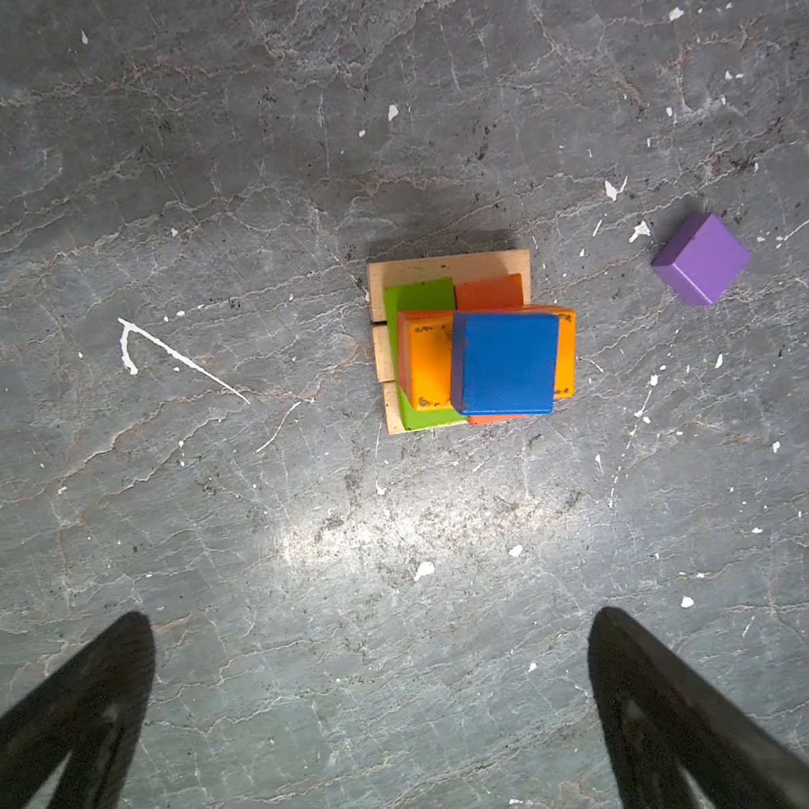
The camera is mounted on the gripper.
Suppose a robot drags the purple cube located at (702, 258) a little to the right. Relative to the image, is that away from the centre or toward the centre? away from the centre
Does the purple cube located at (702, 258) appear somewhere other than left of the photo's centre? yes
